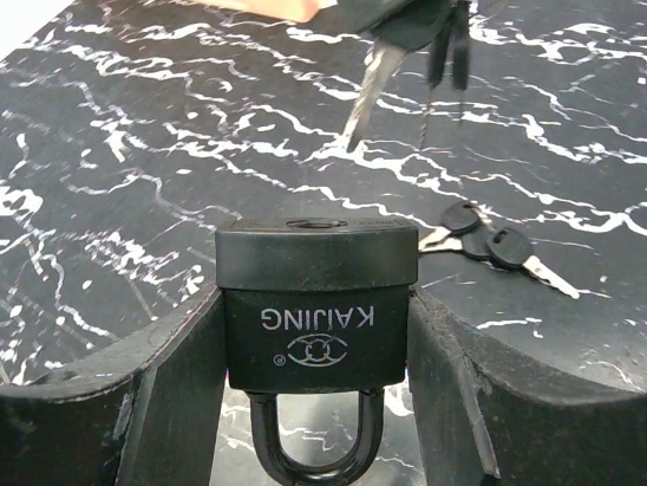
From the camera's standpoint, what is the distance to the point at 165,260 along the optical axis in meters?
0.299

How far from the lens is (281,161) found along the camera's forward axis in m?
0.328

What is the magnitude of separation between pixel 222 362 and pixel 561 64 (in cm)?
33.1

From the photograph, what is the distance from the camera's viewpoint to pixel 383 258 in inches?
4.92

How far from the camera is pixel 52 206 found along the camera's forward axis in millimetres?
343

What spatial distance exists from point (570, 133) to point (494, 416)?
0.939 ft

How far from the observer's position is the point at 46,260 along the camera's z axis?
0.315 m

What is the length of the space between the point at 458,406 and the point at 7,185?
0.398 meters

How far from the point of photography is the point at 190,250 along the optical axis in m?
0.300

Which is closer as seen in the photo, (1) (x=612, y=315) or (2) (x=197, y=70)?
(1) (x=612, y=315)

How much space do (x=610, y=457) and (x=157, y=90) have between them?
41.8 centimetres

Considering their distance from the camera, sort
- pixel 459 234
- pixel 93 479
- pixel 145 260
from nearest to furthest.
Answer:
pixel 93 479, pixel 459 234, pixel 145 260

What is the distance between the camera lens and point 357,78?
1.186 ft

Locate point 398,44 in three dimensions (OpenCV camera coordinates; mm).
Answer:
(23, -61, 142)

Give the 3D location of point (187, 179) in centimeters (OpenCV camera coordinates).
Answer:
(-9.9, -4.6, 33.4)

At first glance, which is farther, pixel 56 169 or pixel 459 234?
pixel 56 169

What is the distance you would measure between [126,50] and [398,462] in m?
0.424

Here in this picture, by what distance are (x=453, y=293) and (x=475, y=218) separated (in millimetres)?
47

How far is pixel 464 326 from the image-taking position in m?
0.105

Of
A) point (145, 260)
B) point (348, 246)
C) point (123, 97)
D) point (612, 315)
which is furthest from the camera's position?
point (123, 97)

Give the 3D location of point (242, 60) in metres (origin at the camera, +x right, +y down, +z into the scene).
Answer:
(-0.070, -0.157, 0.397)

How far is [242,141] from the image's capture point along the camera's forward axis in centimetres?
34.5

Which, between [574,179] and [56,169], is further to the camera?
[56,169]
